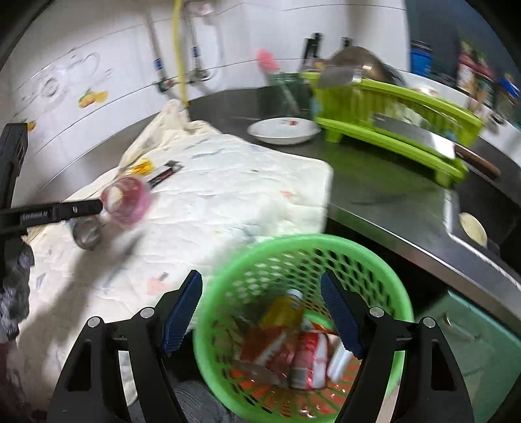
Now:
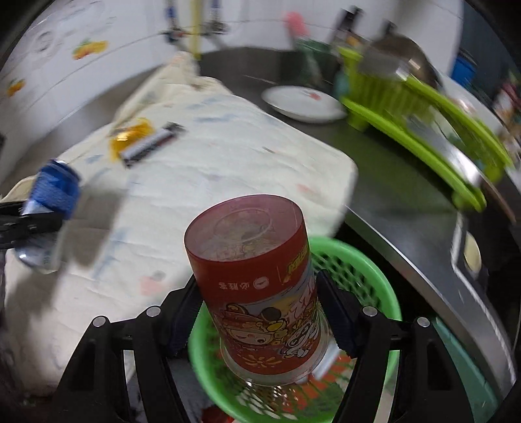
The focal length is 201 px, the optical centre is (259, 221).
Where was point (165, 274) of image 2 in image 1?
[170, 274]
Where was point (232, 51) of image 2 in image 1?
[215, 95]
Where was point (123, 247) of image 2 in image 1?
[132, 258]
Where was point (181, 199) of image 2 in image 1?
[182, 216]
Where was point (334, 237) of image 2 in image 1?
[324, 232]
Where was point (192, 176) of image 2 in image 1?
[190, 198]
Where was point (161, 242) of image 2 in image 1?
[166, 250]
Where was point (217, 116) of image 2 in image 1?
[209, 152]
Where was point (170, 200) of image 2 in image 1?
[172, 218]
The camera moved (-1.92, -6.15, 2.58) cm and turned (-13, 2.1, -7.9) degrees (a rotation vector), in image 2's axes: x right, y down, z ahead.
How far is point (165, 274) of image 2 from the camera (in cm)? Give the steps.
In image 1: (170, 274)
Lens distortion: too large to triangulate
Depth by eye ≈ 20.3 cm
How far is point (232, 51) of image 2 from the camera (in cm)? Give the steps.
In image 1: (215, 95)
Lens distortion: too large to triangulate
Depth by eye ≈ 49.5 cm
